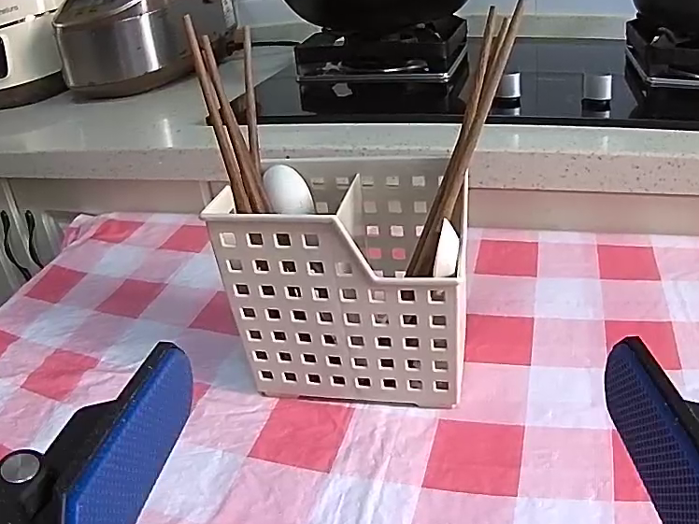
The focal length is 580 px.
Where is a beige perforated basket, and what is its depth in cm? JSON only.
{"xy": [331, 320], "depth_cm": 34.4}
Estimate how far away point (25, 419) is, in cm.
35.8
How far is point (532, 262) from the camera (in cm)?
51.9
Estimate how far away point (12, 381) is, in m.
0.396
